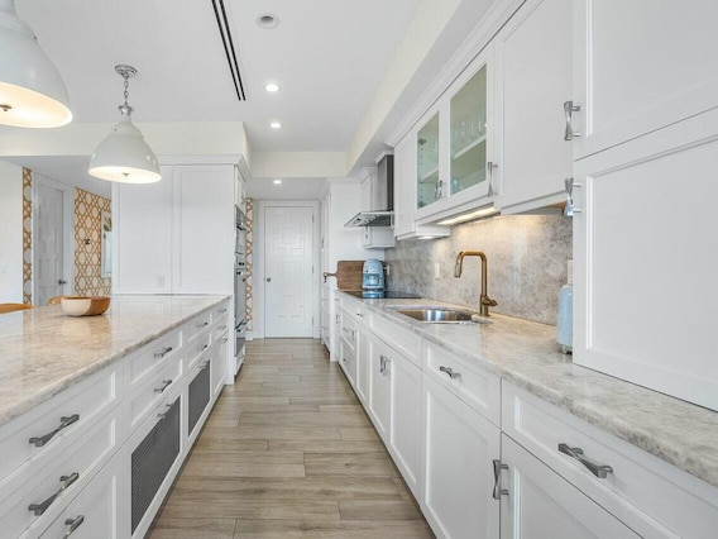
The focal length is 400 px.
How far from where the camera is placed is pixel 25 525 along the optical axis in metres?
0.81

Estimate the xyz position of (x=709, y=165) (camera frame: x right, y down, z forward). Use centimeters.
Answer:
(61, -18, 72)

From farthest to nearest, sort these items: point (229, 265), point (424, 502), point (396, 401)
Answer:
point (229, 265)
point (396, 401)
point (424, 502)

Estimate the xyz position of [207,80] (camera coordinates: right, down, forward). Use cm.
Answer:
(-115, -144, 298)

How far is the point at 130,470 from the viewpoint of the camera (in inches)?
54.6

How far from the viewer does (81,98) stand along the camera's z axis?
10.6 ft

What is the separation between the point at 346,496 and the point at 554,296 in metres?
1.38

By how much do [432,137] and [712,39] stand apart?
189cm

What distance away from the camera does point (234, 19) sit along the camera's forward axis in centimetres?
224

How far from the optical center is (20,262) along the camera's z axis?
428 centimetres

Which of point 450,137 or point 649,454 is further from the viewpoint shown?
point 450,137

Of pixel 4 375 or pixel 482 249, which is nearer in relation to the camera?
pixel 4 375

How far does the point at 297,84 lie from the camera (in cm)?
307

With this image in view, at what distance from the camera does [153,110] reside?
3550 millimetres

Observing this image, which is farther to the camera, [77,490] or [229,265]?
[229,265]

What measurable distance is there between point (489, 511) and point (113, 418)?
46.1 inches

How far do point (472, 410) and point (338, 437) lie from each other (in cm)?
164

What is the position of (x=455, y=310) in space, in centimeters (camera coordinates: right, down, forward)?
(59, 25, 246)

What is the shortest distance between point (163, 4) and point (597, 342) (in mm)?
2546

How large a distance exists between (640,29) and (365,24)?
1823 mm

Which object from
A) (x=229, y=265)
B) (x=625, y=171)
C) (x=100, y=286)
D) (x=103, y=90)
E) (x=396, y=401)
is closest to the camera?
(x=625, y=171)

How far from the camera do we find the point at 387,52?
2652 millimetres

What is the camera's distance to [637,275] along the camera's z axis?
870 millimetres
